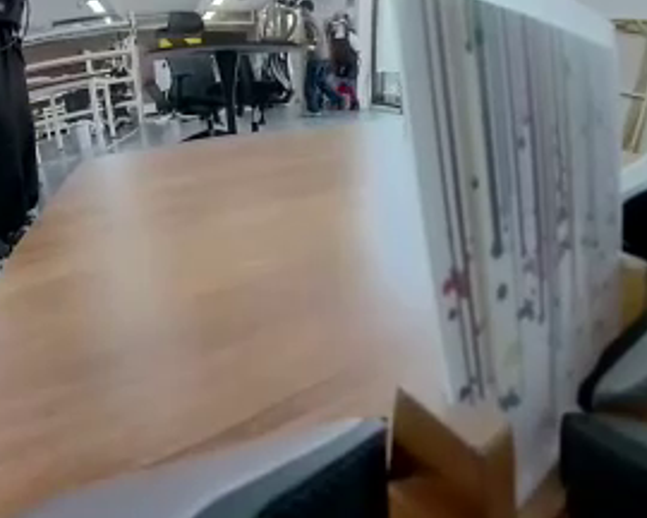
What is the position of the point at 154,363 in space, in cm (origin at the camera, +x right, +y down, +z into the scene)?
(-8.4, 5.0, 18.2)

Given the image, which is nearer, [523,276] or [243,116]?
[523,276]

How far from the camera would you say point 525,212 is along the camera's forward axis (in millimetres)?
70

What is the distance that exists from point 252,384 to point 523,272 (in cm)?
13.1

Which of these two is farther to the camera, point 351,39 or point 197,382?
point 351,39

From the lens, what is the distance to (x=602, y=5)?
5.760 ft

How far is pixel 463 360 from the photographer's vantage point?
6.8cm

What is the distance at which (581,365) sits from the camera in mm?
82

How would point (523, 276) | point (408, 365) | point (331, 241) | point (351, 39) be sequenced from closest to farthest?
point (523, 276), point (408, 365), point (331, 241), point (351, 39)

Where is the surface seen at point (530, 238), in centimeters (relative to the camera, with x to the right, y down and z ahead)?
(4.8, -0.5, 7.6)

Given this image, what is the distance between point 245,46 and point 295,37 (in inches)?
9.00

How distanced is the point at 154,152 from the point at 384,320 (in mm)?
643

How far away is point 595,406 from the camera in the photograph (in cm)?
7.6

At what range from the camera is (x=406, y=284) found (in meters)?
0.217

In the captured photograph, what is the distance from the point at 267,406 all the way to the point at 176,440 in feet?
0.124

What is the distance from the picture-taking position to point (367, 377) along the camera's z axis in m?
0.156

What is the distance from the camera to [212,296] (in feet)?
0.754

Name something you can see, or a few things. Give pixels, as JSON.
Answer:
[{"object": "small wooden block", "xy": [454, 473]}, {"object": "upright white card", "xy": [506, 202]}]
